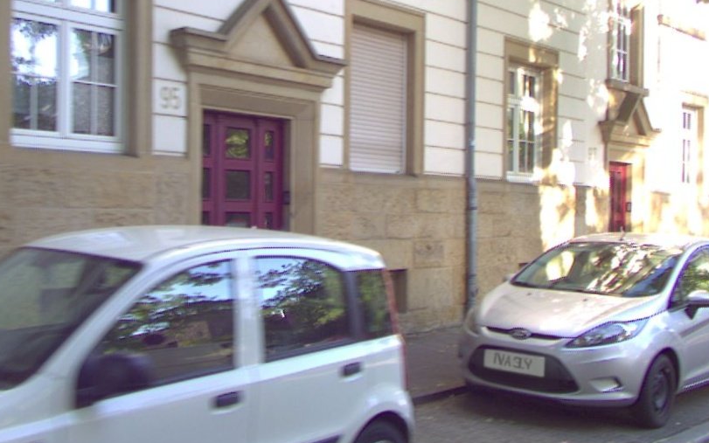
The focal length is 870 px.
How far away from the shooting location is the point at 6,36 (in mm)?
7088

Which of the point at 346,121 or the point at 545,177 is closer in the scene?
the point at 346,121

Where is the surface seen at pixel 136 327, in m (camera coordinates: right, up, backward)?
(-1.16, -0.55, -4.52)

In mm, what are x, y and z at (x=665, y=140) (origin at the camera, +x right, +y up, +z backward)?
(5577, 1430, -16914)

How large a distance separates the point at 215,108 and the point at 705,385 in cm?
539

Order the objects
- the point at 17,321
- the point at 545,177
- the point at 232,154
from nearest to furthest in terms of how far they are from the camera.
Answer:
the point at 17,321 < the point at 232,154 < the point at 545,177

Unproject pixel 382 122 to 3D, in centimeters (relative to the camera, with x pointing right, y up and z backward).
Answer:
(31, 116, -1076)

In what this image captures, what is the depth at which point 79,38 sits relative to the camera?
25.8 ft

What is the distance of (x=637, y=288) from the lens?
25.2 ft

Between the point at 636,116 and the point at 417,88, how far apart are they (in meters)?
6.23

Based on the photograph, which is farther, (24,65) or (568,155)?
(568,155)

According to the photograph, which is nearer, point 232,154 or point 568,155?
point 232,154

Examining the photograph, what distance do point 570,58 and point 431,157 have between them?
4.02 m

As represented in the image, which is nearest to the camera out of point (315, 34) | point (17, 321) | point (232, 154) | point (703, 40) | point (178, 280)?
point (17, 321)

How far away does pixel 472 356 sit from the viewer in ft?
24.0

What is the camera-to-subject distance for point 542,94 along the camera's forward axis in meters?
13.8

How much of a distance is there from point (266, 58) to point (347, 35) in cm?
154

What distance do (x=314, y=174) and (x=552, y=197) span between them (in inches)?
208

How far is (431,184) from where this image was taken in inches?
440

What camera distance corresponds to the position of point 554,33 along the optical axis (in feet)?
44.9

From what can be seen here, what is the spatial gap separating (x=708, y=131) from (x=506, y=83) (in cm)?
776

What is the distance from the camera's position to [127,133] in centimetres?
782

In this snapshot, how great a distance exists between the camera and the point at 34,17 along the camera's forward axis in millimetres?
7153
